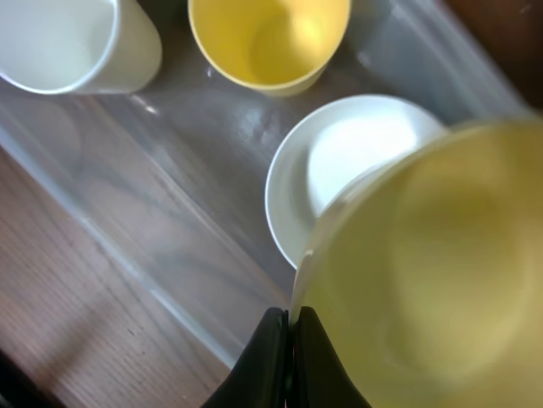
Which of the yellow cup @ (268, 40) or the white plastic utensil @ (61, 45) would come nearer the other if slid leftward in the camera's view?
the yellow cup

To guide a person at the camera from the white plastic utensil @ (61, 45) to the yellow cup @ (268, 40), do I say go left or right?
right

